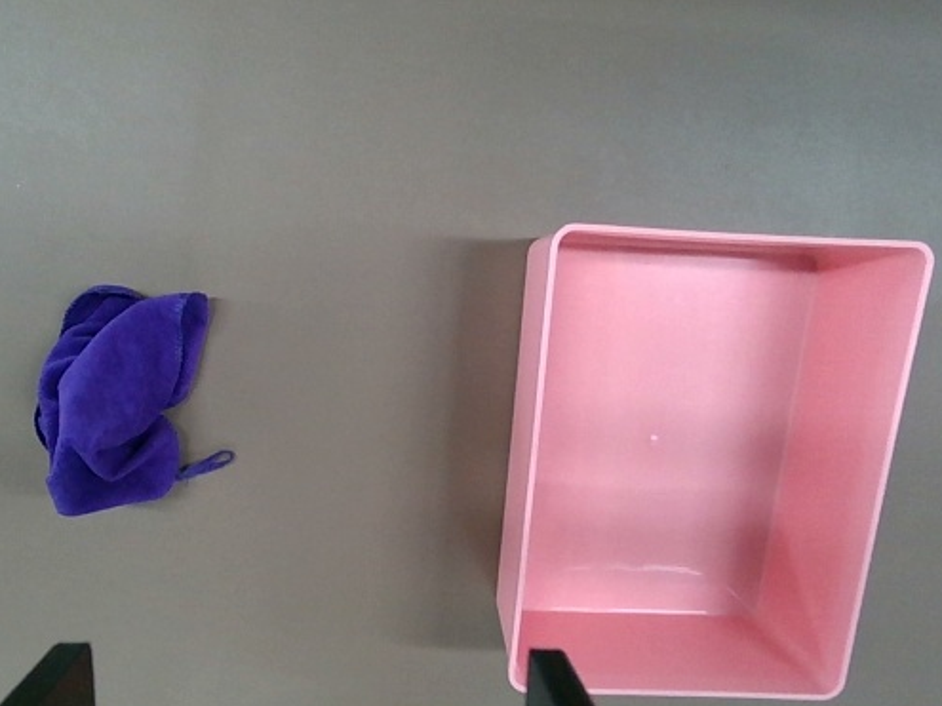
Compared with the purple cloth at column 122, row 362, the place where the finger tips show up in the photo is lower.
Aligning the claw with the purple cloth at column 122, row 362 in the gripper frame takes 154 mm left and 42 mm up.
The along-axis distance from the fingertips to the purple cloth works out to 353 mm.
